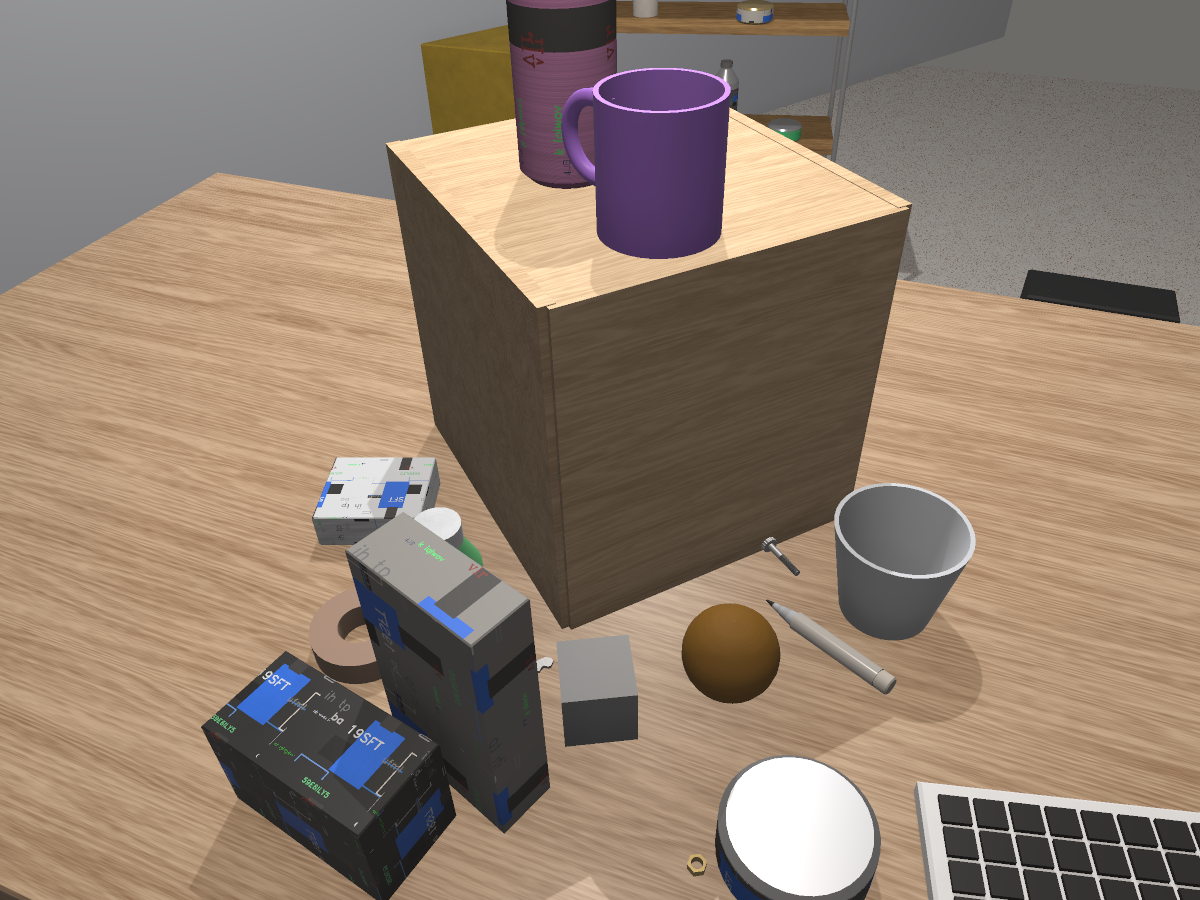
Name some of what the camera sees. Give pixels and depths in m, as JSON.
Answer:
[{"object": "box", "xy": [456, 663], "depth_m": 0.433}, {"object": "cup", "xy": [899, 545], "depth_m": 0.644}]

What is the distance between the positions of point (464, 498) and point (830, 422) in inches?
11.60

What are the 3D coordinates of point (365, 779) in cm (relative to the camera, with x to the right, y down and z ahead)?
(-11.9, 16.8, 46.4)

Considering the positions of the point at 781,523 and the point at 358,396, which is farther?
the point at 358,396

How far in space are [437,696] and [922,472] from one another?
0.457 metres

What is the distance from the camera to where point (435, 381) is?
0.753 meters

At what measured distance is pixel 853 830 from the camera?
477mm

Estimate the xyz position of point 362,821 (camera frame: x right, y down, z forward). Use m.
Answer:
(-0.116, 0.182, 0.446)

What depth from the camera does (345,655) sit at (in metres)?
0.593

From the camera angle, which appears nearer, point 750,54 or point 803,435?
point 803,435

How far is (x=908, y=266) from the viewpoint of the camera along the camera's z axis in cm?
291.2

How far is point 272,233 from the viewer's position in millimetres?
1121

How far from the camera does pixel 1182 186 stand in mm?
3328

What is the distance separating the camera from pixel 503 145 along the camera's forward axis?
64.5 cm

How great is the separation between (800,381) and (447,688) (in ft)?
0.975

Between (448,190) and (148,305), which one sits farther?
(148,305)

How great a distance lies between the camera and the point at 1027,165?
3.509 meters

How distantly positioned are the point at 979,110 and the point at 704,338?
4.059 m
